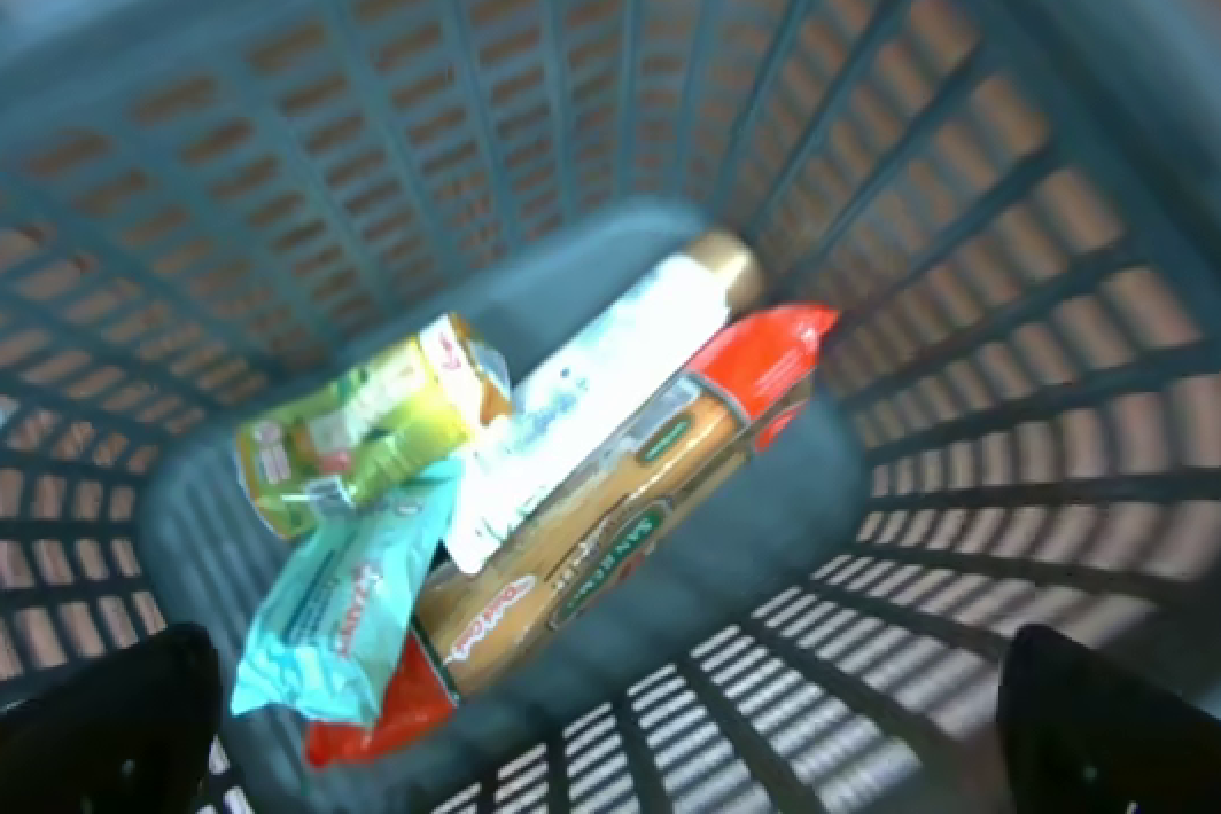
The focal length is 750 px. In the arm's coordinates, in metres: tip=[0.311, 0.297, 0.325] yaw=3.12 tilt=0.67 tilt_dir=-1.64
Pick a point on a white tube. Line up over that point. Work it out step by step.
White tube: at (595, 390)
Going straight down, the gripper lands at: (572, 593)
Gap right in the picture ≈ 0.010 m
Gap up in the picture ≈ 0.097 m
Picture right, in the arm's axes = (cos(yaw), sin(yaw)) = (cos(3.12), sin(3.12)) = (-1.000, 0.022)
Picture up, in the arm's axes = (-sin(yaw), cos(yaw)) = (-0.022, -1.000)
Move = gap right * picture right + gap up * picture up = 0.010 * (-1.000, 0.022) + 0.097 * (-0.022, -1.000) = (-0.012, -0.097) m
New position = tip + move = (0.311, 0.297) + (-0.012, -0.097) = (0.299, 0.200) m
Distance to move = sqrt((-0.012)^2 + (-0.097)^2) = 0.098 m
Lined up before moving (within 0.02 m)? 0.098 >= 0.02, so no
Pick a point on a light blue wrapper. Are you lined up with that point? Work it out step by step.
Light blue wrapper: at (331, 597)
Going straight down, the gripper lands at: (572, 593)
Gap right in the picture ≈ -0.105 m
Gap up in the picture ≈ -0.003 m
Picture right, in the arm's axes = (cos(yaw), sin(yaw)) = (cos(3.12), sin(3.12)) = (-1.000, 0.022)
Picture up, in the arm's axes = (-sin(yaw), cos(yaw)) = (-0.022, -1.000)
Move = gap right * picture right + gap up * picture up = -0.105 * (-1.000, 0.022) + (-0.003) * (-0.022, -1.000) = (0.105, 0.001) m
New position = tip + move = (0.311, 0.297) + (0.105, 0.001) = (0.416, 0.298) m
Distance to move = sqrt(0.105^2 + 0.001^2) = 0.105 m
Lined up (within 0.02 m)? 0.105 >= 0.02, so no
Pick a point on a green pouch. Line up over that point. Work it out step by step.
Green pouch: at (356, 425)
Going straight down, the gripper lands at: (572, 593)
Gap right in the picture ≈ -0.108 m
Gap up in the picture ≈ 0.078 m
Picture right, in the arm's axes = (cos(yaw), sin(yaw)) = (cos(3.12), sin(3.12)) = (-1.000, 0.022)
Picture up, in the arm's axes = (-sin(yaw), cos(yaw)) = (-0.022, -1.000)
Move = gap right * picture right + gap up * picture up = -0.108 * (-1.000, 0.022) + 0.078 * (-0.022, -1.000) = (0.106, -0.080) m
New position = tip + move = (0.311, 0.297) + (0.106, -0.080) = (0.417, 0.217) m
Distance to move = sqrt(0.106^2 + (-0.080)^2) = 0.133 m
Lined up before moving (within 0.02 m)? 0.133 >= 0.02, so no
